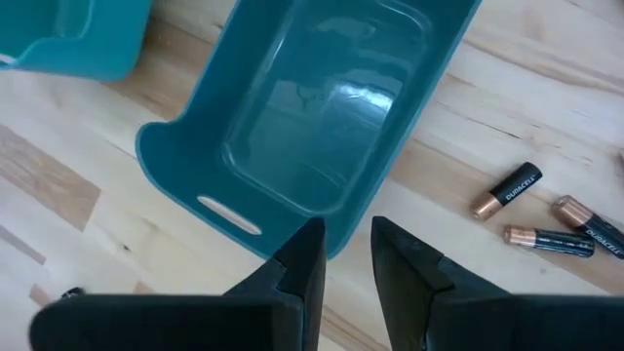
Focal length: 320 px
Operator: Pushed sideways the short way to the frame's border, which border does the black-and-copper battery at (492, 200) hit, right or left? Answer in JSON.
Robot: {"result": "right"}
Operator: Gust hitting the black-and-copper battery at (492, 200) on its centre-facing side: would it move left or right in the photo? Answer in JSON.
Robot: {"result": "right"}
